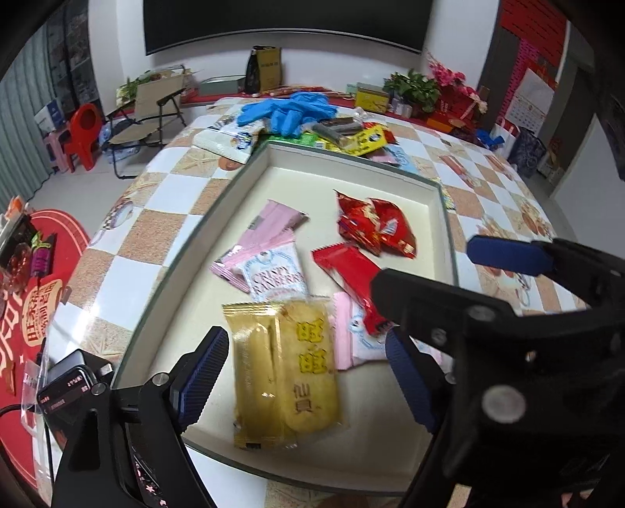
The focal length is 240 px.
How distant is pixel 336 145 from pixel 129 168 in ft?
5.173

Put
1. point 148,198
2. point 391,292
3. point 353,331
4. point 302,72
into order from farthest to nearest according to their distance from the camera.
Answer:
1. point 302,72
2. point 148,198
3. point 353,331
4. point 391,292

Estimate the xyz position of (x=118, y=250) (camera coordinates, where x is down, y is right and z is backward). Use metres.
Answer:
(-0.017, -0.192, -0.189)

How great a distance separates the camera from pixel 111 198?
1033 mm

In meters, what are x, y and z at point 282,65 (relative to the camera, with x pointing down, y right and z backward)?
(-1.280, -0.154, -1.123)

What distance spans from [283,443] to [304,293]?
101mm

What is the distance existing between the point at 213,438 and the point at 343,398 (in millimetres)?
90

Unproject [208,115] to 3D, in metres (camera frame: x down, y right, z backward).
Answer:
(-0.286, -0.187, -0.361)

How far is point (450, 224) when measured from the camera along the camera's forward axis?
24.8 cm

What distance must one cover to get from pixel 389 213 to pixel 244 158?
193mm

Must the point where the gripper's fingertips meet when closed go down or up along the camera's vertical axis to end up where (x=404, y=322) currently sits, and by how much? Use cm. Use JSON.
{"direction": "up", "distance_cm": 1.8}

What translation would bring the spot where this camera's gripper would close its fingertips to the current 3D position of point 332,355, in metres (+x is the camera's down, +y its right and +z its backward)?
(0.017, 0.015, -0.005)

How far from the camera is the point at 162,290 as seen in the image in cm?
14.4

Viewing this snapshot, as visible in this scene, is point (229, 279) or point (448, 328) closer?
point (448, 328)

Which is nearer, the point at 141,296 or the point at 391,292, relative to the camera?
the point at 391,292

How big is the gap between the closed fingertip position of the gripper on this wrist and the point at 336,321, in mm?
33

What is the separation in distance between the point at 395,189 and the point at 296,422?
250 mm

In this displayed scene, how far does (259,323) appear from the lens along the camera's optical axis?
0.452 ft

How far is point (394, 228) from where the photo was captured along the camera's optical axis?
0.195 metres

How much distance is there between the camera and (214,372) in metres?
0.089

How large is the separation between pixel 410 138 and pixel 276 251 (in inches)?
14.62

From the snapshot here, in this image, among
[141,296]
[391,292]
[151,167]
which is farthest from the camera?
[151,167]

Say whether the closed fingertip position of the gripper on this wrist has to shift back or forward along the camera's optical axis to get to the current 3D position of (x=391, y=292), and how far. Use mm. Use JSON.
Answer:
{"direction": "back", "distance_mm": 55}

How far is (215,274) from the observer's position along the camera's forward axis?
7.30 inches

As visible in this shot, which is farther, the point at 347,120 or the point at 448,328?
the point at 347,120

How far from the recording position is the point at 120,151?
117.4cm

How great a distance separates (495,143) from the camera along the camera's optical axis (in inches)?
39.42
